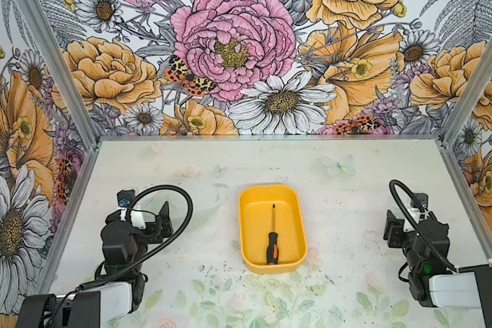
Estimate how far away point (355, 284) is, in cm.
92.9
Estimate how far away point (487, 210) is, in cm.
108.4
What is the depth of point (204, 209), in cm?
106.6
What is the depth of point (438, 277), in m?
0.69
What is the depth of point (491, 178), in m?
1.06
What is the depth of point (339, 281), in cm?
92.5
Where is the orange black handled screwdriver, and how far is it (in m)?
(273, 250), 0.939 m
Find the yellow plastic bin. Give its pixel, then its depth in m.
(255, 206), 1.053 m
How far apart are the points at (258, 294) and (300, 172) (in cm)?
41.5
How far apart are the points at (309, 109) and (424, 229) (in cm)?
57.7
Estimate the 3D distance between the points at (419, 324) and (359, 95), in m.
0.66
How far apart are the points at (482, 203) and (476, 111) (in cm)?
27.6
